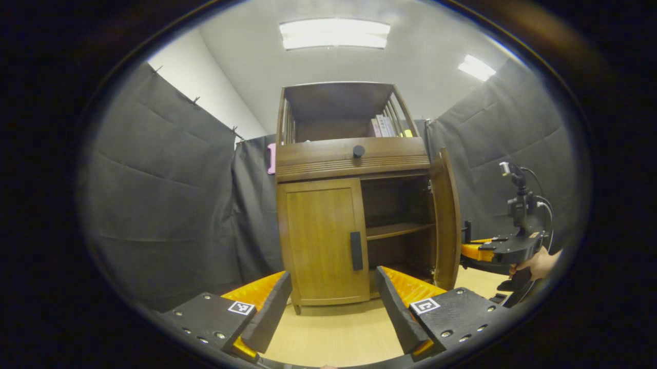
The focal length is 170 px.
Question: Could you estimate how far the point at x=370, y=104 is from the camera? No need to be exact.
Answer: 86 cm

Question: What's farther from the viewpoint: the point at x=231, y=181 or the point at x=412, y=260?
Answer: the point at x=231, y=181

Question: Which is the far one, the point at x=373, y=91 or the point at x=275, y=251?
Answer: the point at x=275, y=251

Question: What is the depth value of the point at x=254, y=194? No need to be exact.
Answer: 120 cm

